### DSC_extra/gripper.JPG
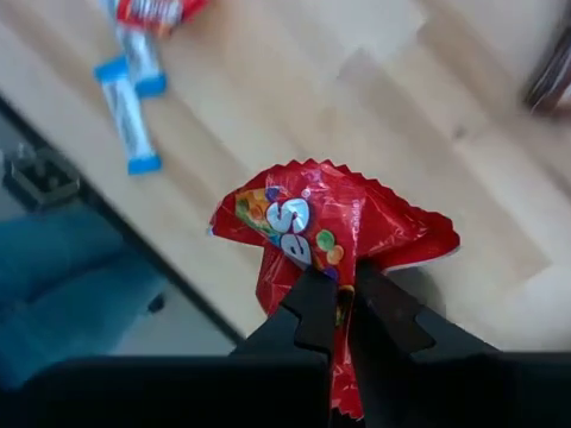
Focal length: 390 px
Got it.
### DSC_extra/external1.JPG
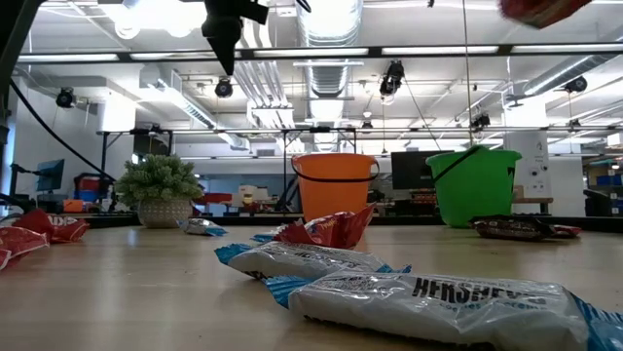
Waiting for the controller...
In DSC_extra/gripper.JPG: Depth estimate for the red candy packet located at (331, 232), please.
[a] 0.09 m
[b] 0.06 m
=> [a] 0.09 m
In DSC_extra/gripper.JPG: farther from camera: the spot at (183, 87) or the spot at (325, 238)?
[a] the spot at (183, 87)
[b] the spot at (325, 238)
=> [a] the spot at (183, 87)
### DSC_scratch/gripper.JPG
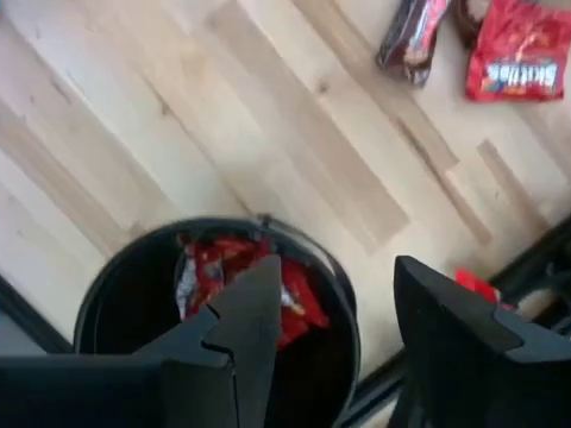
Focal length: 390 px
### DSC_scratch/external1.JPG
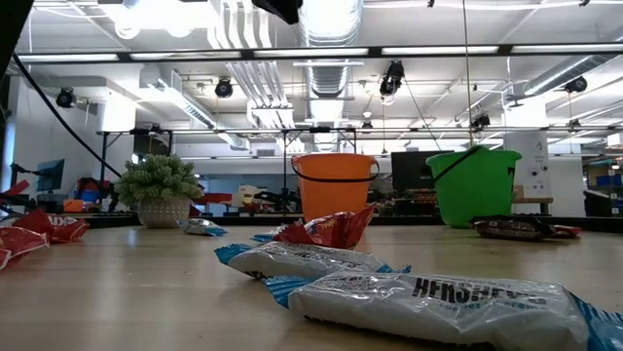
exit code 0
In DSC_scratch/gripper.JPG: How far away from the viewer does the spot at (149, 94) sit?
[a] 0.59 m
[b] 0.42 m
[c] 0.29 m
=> [c] 0.29 m
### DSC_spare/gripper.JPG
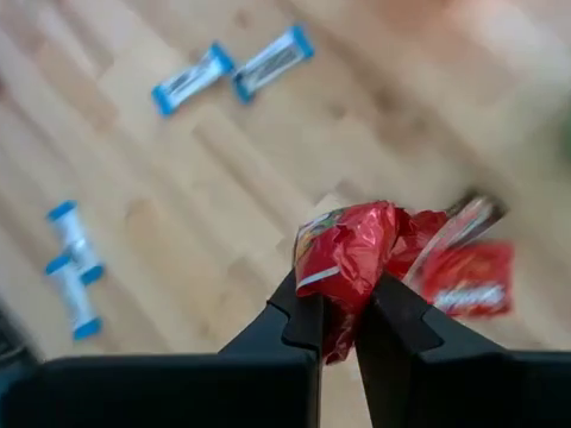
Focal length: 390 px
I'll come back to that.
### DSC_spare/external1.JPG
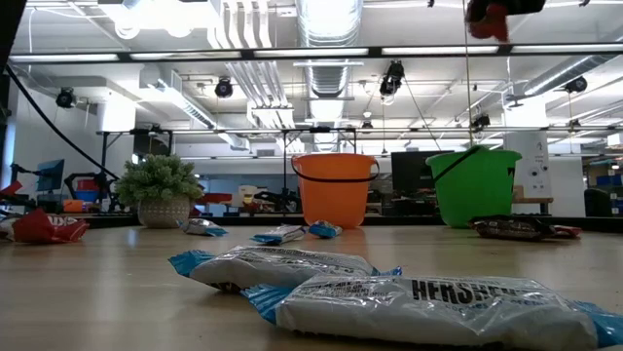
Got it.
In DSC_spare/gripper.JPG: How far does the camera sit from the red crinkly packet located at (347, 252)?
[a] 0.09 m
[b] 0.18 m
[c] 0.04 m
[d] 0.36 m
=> [a] 0.09 m
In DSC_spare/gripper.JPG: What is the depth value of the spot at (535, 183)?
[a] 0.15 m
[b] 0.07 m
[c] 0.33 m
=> [c] 0.33 m
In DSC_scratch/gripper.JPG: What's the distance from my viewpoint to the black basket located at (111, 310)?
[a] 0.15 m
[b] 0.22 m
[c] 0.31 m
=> [b] 0.22 m
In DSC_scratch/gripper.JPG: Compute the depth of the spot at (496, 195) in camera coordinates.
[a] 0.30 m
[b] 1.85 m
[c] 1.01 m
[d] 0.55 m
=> [a] 0.30 m
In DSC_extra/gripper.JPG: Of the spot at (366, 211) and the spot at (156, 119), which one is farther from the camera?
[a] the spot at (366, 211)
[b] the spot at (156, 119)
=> [b] the spot at (156, 119)
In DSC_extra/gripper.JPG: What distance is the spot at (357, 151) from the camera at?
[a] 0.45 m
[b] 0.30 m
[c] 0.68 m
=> [b] 0.30 m
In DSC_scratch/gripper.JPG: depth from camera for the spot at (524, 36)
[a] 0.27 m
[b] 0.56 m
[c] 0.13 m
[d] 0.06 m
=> [a] 0.27 m
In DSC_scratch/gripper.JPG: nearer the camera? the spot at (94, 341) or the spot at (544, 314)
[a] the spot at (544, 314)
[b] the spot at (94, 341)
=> [b] the spot at (94, 341)
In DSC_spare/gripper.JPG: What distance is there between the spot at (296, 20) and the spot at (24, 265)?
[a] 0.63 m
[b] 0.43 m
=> [b] 0.43 m
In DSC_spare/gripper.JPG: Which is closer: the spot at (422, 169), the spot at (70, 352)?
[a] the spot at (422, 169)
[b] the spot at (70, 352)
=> [a] the spot at (422, 169)
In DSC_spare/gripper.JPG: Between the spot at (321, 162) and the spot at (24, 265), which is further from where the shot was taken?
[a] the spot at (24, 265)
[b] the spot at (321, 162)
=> [a] the spot at (24, 265)
